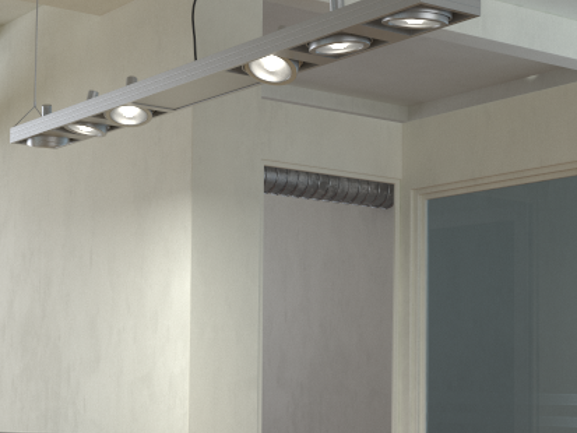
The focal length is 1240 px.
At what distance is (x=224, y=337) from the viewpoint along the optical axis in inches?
307

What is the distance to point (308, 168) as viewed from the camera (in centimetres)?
842

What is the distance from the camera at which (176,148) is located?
7.91 m

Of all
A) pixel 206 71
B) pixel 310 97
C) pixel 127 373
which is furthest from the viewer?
pixel 310 97

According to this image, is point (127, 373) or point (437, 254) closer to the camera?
point (127, 373)

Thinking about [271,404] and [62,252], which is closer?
[62,252]

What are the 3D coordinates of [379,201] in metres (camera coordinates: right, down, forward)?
(0.86, -0.13, 12.92)

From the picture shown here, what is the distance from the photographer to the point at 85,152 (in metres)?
8.70

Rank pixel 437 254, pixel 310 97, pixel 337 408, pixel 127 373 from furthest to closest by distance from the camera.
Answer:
1. pixel 337 408
2. pixel 310 97
3. pixel 437 254
4. pixel 127 373

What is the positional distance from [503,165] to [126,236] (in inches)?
93.9

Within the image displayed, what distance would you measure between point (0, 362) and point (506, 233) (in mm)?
3772

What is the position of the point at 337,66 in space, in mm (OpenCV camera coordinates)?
(391, -1306, 11435)

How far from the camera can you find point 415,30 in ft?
16.5

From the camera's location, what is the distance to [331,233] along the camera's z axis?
537 inches

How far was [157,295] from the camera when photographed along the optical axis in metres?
7.90

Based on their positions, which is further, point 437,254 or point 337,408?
point 337,408

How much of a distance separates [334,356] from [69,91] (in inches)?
214

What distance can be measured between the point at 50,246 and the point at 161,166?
1401mm

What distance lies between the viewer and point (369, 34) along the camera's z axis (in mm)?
5004

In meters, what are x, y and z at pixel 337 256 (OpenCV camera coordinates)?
(0.49, 0.42, 13.55)

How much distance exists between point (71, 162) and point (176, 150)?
1248 mm

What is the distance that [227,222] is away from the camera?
311 inches

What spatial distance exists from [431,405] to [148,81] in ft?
12.2
